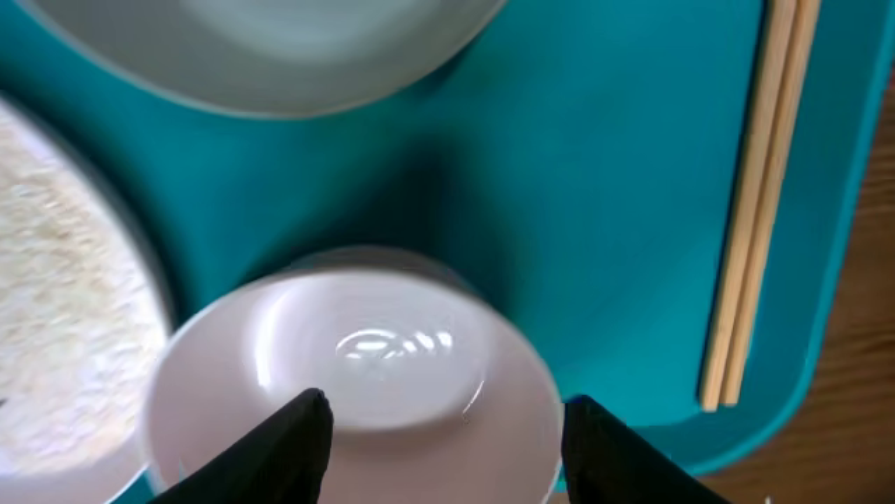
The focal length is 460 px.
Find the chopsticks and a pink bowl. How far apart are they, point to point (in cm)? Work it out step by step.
Chopsticks: pixel (757, 210), depth: about 15.7 cm
Pink bowl: pixel (350, 378), depth: about 16.2 cm
Offset across the image: about 15.5 cm
Depth offset = 16.2 - 15.7 = 0.5 cm
Distance = sqrt(offset across the image^2 + depth offset^2) = sqrt(15.5^2 + 0.5^2) = 15.5 cm
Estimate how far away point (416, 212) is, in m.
0.155
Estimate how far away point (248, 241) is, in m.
0.157
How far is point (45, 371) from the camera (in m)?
0.166
